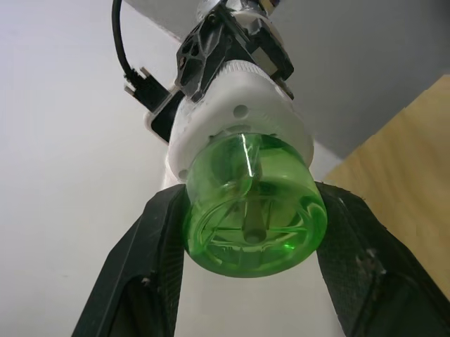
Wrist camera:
What gripper opening do I need for the green liquid bottle, in millimeters?
The estimated width of the green liquid bottle is 36 millimeters.

What's the range from the camera to the green liquid bottle, in millimeters?
The distance between the camera and the green liquid bottle comes out to 77 millimeters.

